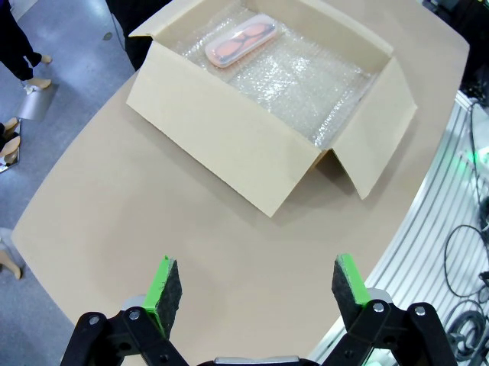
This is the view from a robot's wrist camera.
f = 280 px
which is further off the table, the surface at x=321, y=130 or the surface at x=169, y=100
the surface at x=169, y=100
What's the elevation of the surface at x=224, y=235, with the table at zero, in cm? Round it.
approx. 0 centimetres
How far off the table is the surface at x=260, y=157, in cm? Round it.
approx. 7 centimetres
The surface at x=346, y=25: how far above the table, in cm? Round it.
approx. 10 centimetres
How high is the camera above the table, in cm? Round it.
approx. 45 centimetres
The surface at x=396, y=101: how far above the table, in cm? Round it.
approx. 7 centimetres
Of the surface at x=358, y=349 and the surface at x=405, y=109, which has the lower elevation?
the surface at x=405, y=109
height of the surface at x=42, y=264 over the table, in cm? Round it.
approx. 0 centimetres
